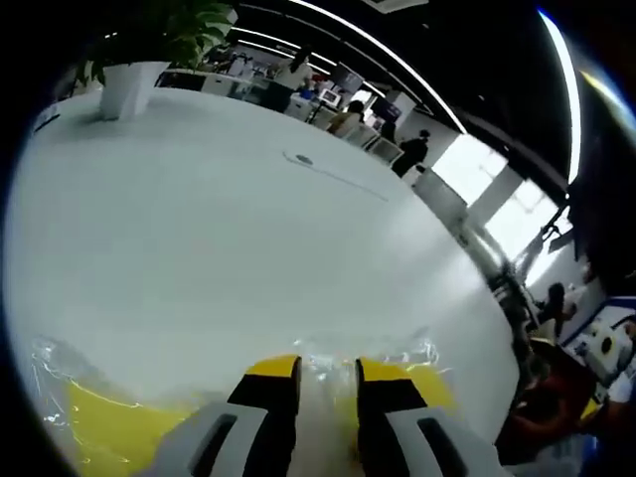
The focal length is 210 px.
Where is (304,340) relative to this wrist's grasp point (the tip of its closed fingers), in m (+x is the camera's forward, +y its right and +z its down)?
(0.021, -0.015, 0.009)

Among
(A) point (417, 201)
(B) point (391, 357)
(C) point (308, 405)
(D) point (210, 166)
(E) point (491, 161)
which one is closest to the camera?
(C) point (308, 405)

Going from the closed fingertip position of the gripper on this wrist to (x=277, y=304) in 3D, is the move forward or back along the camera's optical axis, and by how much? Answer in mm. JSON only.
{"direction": "forward", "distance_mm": 30}

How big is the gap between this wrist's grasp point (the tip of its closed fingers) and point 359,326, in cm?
6.5

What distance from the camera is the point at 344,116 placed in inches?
81.33

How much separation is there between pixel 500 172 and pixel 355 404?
5361mm

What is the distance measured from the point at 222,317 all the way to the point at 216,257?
0.051 meters

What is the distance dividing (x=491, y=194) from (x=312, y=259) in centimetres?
508.8

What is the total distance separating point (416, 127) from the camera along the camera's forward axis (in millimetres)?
4905

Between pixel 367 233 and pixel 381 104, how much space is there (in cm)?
352.8

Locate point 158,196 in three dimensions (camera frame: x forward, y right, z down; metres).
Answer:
(0.148, -0.166, -0.061)

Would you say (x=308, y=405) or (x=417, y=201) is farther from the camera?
(x=417, y=201)

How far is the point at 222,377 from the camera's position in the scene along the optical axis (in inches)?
3.81

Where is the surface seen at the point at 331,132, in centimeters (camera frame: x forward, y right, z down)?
(222.2, 3.1, -152.7)

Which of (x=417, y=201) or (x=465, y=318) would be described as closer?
(x=465, y=318)

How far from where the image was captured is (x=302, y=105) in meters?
2.323

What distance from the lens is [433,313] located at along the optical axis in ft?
0.872

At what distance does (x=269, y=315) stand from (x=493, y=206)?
5.053m

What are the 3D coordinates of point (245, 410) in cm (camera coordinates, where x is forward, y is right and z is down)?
(5.5, -2.9, 5.3)

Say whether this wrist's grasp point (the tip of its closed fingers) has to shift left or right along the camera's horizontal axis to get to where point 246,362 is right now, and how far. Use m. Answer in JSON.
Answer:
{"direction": "left", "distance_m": 0.048}

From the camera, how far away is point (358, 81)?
7.963 ft

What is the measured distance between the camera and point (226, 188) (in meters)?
0.211

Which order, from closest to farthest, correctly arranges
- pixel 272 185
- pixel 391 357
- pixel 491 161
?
pixel 391 357, pixel 272 185, pixel 491 161

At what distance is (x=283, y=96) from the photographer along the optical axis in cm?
190.7

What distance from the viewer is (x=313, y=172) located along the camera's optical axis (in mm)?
380

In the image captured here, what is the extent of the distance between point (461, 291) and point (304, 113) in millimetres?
3012

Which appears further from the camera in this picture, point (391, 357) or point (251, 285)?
point (391, 357)
